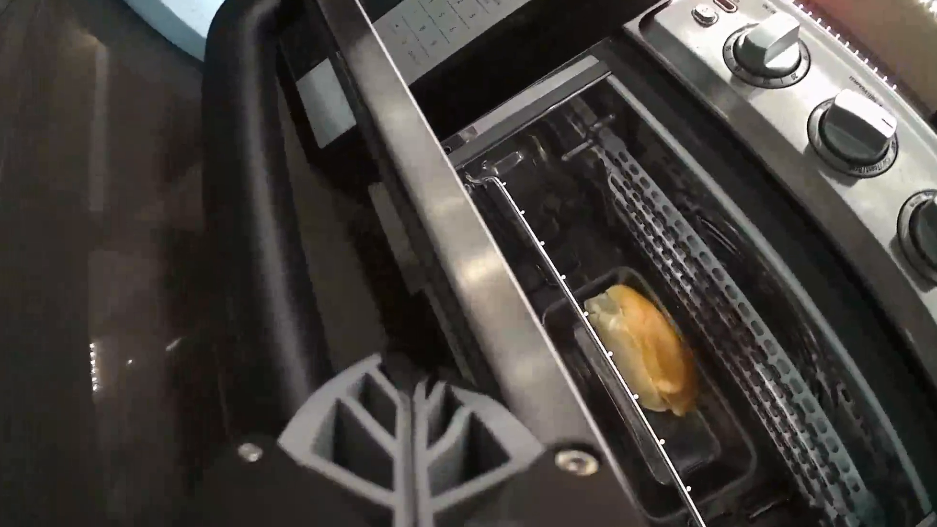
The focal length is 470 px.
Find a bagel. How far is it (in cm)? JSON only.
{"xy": [645, 365], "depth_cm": 26.8}
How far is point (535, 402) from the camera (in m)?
0.09
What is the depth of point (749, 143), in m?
0.23
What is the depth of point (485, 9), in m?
0.33
